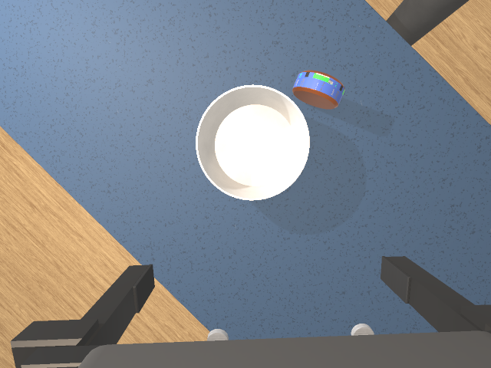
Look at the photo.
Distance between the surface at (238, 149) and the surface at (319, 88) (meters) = 0.19
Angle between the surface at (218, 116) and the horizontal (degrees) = 77
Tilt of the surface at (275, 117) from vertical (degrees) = 90
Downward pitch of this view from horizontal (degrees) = 81
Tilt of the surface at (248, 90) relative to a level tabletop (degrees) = 84
